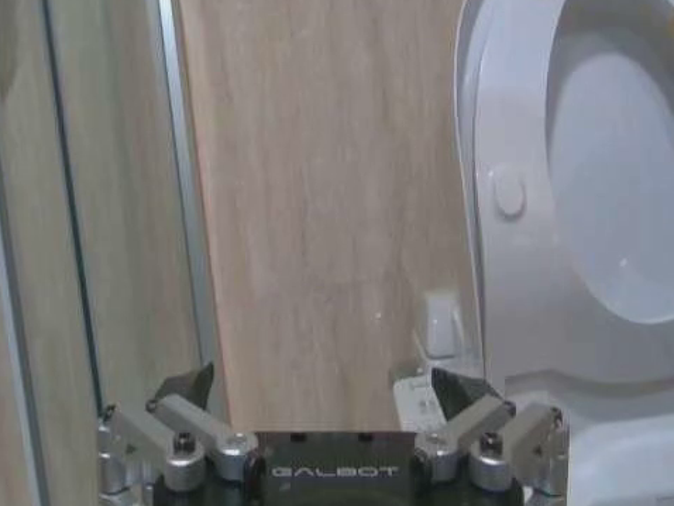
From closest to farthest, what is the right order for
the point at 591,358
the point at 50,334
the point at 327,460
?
the point at 327,460 → the point at 591,358 → the point at 50,334

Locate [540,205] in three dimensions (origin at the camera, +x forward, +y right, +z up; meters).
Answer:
(0.521, 0.225, 0.040)

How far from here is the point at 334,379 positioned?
0.890 metres

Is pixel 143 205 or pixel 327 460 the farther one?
pixel 143 205

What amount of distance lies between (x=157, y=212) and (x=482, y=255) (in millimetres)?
533

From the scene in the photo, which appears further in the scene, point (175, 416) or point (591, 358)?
point (591, 358)

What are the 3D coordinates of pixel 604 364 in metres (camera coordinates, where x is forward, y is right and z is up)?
(0.529, 0.296, -0.093)

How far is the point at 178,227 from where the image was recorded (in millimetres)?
817

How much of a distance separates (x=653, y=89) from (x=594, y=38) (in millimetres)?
87

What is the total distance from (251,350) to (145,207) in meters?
0.295

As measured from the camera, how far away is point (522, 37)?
555 mm

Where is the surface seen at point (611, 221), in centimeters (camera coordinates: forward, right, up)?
(59.1, 34.1, 3.0)

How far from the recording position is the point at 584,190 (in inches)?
23.33

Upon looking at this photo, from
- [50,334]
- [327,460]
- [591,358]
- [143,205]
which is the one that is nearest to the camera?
[327,460]

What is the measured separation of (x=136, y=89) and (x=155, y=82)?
10.0 centimetres

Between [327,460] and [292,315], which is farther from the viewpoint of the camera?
[292,315]

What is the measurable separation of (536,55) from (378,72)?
0.372 meters

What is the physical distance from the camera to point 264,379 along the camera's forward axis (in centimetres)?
88.9

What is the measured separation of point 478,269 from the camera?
523mm

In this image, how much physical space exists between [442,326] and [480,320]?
191 millimetres

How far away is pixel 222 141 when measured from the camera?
34.55 inches

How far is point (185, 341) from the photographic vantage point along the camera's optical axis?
797mm

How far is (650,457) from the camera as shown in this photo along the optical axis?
20.79 inches
